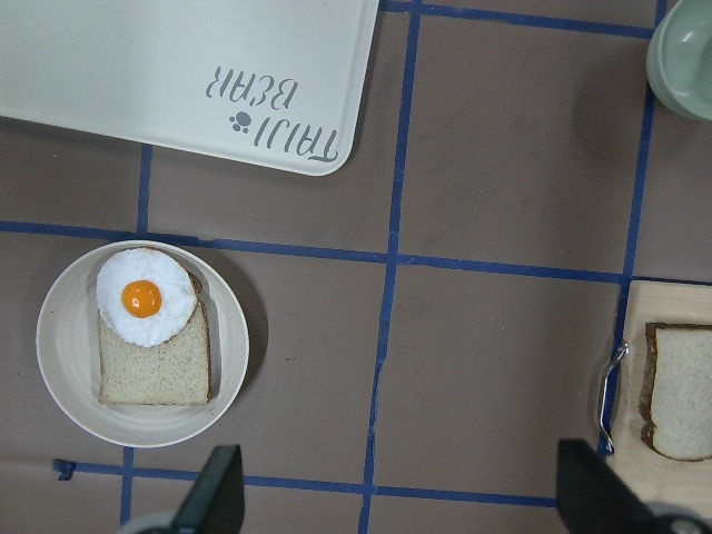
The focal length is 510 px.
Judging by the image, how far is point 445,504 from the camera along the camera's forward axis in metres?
0.535

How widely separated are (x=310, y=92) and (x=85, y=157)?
22.7cm

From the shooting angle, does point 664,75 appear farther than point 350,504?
No

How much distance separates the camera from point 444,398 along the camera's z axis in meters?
0.525

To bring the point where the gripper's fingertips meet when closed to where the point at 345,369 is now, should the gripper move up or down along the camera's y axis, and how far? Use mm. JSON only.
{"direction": "down", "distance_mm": 48}

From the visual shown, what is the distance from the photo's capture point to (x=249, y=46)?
489 millimetres

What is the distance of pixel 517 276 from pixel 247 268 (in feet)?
0.886

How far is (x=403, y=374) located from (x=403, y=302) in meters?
0.074

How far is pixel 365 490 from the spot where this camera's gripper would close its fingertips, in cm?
41.1

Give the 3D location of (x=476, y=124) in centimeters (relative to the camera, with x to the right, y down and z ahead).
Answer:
(11.1, -13.6, 50.2)

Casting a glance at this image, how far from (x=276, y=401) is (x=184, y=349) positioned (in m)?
0.105

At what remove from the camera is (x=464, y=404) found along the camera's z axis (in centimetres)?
52.6

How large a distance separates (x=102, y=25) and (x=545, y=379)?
55.5cm

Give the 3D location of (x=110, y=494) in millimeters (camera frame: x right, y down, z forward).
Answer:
(-259, 238, 527)

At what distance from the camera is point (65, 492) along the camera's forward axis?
52.5cm

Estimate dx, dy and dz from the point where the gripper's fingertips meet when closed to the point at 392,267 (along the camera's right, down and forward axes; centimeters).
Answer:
(1.9, -5.6, 35.3)

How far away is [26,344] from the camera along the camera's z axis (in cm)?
51.2

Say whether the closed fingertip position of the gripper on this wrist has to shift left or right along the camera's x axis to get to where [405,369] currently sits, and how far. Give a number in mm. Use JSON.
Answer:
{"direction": "right", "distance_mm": 33}

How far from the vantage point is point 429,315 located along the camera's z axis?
1.697 ft

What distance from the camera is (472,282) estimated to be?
516mm

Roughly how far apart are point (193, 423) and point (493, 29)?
48.1 centimetres

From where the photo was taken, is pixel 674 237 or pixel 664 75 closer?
pixel 664 75

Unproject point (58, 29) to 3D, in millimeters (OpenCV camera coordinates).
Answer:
(-288, -221, 483)

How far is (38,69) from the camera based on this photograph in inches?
19.11

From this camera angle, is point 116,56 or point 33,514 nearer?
point 116,56
